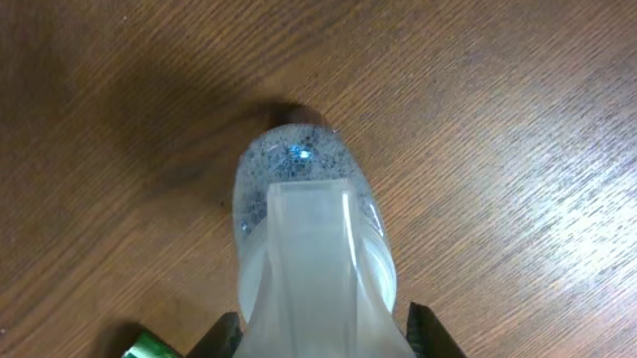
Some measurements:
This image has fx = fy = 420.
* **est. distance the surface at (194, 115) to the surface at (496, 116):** 159mm
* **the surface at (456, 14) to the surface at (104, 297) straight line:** 248mm
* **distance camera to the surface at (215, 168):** 227mm
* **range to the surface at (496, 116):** 226mm
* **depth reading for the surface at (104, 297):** 242mm
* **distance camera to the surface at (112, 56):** 213mm
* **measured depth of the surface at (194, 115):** 221mm
